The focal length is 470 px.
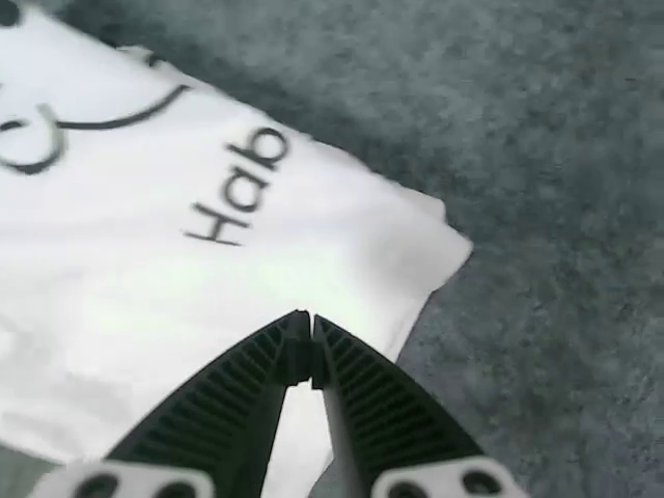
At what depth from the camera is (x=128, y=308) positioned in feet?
0.59

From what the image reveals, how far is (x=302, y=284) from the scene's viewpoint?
0.588 feet

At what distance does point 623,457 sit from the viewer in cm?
21.0

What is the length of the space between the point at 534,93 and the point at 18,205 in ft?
0.63

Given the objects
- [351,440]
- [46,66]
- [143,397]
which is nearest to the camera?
[351,440]

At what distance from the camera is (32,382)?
0.600 ft

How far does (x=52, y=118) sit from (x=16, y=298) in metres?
0.07

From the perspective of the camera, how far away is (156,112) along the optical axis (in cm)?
16.5

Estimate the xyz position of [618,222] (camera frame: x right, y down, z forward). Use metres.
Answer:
(0.109, -0.011, 0.186)

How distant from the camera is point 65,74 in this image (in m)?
0.16

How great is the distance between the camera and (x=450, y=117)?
17.4 centimetres

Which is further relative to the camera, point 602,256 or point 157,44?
point 602,256

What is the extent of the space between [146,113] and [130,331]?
82 mm

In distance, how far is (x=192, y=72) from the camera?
0.17 metres

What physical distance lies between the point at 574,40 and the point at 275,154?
11.6 centimetres

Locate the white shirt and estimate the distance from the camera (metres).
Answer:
(198,281), 0.179 metres

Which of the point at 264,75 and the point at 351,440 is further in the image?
the point at 264,75

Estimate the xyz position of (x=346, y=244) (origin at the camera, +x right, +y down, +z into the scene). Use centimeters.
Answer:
(0.1, -0.2, 17.7)
